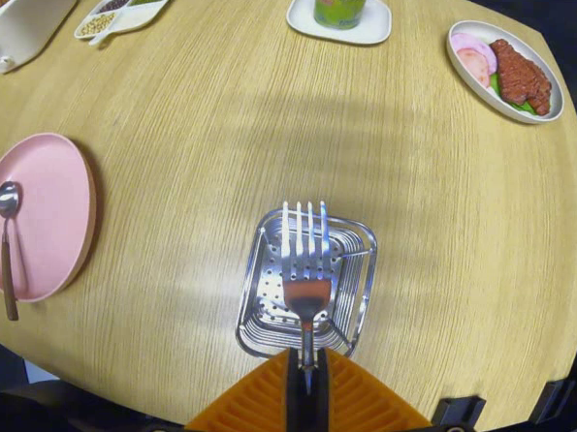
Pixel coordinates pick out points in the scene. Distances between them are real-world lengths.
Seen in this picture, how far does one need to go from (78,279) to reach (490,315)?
0.445 m

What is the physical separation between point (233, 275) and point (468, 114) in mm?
338

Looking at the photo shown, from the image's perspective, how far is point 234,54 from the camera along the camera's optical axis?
0.340 meters

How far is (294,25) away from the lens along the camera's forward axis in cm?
34.0

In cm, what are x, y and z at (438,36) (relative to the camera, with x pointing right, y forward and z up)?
(21.0, 35.1, 30.1)

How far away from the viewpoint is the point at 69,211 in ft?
0.952

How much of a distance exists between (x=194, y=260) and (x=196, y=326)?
0.243 ft

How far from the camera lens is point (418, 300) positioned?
10.93 inches

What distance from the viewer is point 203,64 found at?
1.104 ft

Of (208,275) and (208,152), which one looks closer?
(208,275)

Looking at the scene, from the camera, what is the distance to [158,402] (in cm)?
26.5

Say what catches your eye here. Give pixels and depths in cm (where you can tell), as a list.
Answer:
- pink plate (53, 215): 29.1 cm
- wire cutlery holder (359, 269)
- spoon (8, 240)
- fork (304, 255)

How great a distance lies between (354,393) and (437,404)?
26.3cm

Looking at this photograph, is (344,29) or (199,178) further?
(344,29)

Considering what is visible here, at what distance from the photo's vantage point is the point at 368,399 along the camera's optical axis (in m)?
0.092

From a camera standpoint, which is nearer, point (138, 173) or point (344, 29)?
point (138, 173)

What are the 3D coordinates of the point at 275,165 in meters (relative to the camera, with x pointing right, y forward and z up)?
(-0.013, 0.307, 0.057)

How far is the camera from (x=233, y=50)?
341 millimetres
